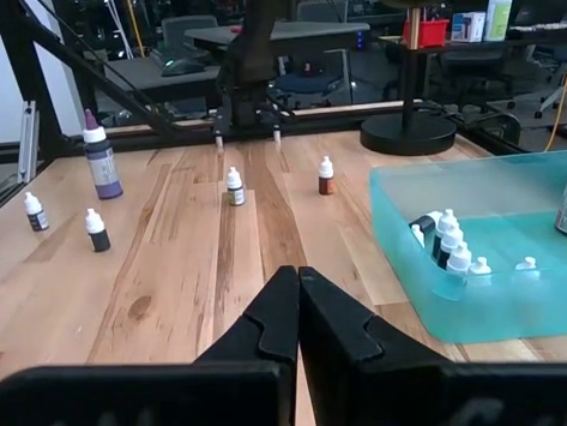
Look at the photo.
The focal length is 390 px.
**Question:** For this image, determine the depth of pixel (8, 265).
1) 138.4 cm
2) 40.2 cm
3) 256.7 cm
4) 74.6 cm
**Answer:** 2)

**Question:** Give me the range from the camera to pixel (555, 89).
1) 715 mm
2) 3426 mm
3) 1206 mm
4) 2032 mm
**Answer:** 2)

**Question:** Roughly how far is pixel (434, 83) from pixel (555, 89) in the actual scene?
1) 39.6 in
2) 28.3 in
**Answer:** 1)

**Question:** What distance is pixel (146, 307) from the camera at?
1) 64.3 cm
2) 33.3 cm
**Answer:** 2)

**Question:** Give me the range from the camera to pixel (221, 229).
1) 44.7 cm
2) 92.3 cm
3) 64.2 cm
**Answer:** 1)

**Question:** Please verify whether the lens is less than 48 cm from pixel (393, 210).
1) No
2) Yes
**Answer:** 2)

